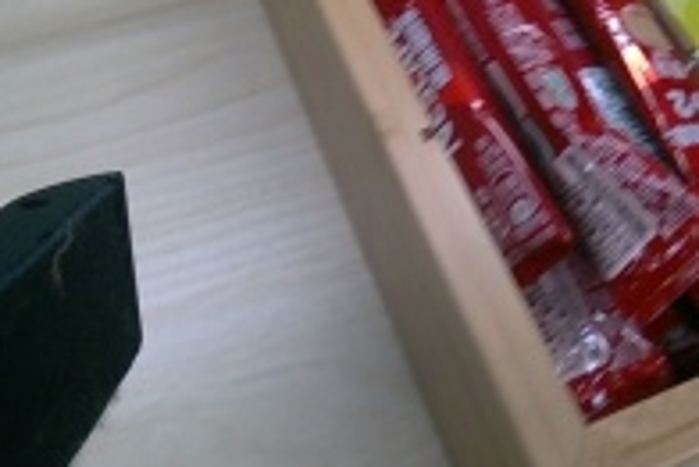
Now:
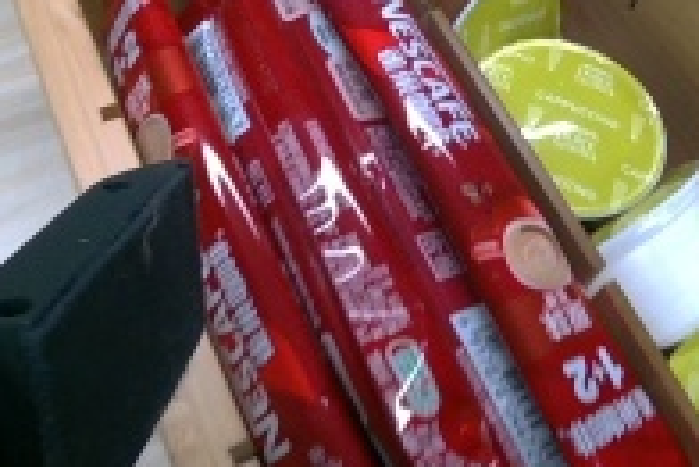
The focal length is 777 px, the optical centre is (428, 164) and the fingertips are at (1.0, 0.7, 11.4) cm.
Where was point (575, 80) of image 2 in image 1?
out of view
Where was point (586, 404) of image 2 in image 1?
[684, 118]
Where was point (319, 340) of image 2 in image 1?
[484, 69]
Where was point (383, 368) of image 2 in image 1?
[535, 81]
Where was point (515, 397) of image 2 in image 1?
[629, 124]
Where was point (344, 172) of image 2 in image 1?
out of view
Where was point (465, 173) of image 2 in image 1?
out of view
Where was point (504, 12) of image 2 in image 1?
out of view
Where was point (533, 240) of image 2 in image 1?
[643, 19]
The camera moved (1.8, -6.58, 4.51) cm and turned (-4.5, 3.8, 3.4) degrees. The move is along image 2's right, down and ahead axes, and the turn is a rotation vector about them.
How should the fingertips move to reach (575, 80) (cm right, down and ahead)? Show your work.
Match in image 1: out of view, so can't triangulate
Depth: about 20.1 cm
Right of the camera = (x - centre x) * depth / focal length = (575 - 428) * 20.1 / 777 = 3.8 cm
Down from the camera = (y - centre y) * depth / focal length = (80 - 164) * 20.1 / 777 = -2.2 cm
Offset = (right, down, depth) - fingertips = (3.8, -2.2, 20.1) - (1.0, 0.7, 11.4) = (2.8, -2.9, 8.7) cm
If I closed now, would that point be between the fingertips? no
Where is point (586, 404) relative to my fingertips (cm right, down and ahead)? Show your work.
Match in image 1: (684, 118)
Lens distortion: small
Corrected for the turn = (684, 118) rotated by (4.5, -3.8, -3.4) degrees = (625, 44)
Disparity in y = 44 - 404 = -360 px
Pixels from centre = 44 - 164 = -120 px
Depth = (focal length * move down - pixels from centre * move ahead) / disparity = (777 * (-6.58) - (-120) * 4.51) / (-360) = (-5112.66 - (-541.2)) / (-360) = -4571.46 / (-360) = 12.7 cm
Right of the camera = (x - centre x) * depth / focal length = (586 - 428) * 12.7 / 777 = 2.6 cm
Down from the camera = (y - centre y) * depth / focal length = (404 - 164) * 12.7 / 777 = 3.9 cm
Offset = (right, down, depth) - fingertips = (2.6, 3.9, 12.7) - (1.0, 0.7, 11.4) = (1.6, 3.2, 1.3) cm
If I closed now, would that point be between the fingertips? no
